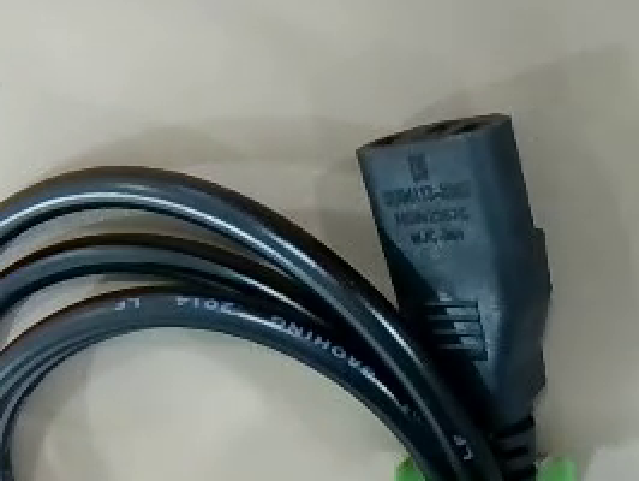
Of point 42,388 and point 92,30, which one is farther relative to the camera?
point 42,388

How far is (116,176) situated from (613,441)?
0.316ft

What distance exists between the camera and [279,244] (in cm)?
13.0

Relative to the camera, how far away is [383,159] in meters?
0.12

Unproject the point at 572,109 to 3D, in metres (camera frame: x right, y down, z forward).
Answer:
(0.038, -0.020, 0.126)

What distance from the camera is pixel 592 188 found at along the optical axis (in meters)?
0.13

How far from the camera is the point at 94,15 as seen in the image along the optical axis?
134 millimetres

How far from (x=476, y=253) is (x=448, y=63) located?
0.097 ft

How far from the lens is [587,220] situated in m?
0.13

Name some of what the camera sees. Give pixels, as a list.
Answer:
- coiled cable [275, 333]

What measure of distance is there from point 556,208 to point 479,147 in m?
0.03

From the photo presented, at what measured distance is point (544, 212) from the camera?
0.13 meters

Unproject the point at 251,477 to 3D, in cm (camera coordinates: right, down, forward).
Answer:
(-1.4, 4.4, 16.1)

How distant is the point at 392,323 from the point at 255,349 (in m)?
0.03

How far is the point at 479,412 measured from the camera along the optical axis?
12.9cm

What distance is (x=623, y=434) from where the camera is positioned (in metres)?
0.14

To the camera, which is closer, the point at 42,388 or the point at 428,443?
the point at 428,443
